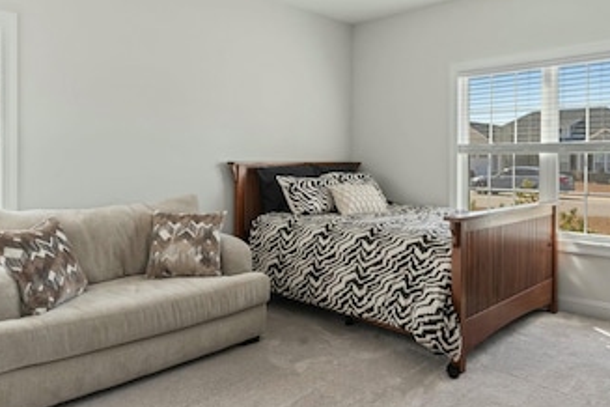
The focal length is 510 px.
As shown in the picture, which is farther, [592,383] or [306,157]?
[306,157]

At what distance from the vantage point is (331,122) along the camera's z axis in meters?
5.15

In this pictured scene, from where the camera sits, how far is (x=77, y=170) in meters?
3.49

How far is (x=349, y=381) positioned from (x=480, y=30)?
3.09 metres

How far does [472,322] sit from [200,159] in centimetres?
242

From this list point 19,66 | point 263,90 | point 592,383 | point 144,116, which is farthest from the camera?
point 263,90

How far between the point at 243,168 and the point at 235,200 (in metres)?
0.28

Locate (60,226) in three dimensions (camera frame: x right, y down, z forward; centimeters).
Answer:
(-138, 12, 301)

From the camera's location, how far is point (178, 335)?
286 cm

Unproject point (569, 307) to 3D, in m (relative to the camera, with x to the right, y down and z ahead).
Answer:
(2.02, 0.78, 3.84)

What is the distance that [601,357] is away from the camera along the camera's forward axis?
2971 mm

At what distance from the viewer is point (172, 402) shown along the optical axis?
256 cm

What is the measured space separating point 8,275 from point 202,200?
182 centimetres

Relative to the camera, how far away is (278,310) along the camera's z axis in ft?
13.3

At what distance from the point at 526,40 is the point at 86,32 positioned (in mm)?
3264

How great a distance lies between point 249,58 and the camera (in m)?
4.41

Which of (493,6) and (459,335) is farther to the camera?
(493,6)

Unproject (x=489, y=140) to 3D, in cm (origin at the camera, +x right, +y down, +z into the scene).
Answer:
(161, -55, 433)

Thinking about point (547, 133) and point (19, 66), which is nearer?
point (19, 66)

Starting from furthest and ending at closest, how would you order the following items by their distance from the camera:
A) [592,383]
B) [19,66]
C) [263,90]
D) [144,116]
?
[263,90]
[144,116]
[19,66]
[592,383]

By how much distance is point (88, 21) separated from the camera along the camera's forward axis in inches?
136

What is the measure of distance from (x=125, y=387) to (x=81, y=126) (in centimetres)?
174

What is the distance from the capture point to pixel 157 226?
3293mm
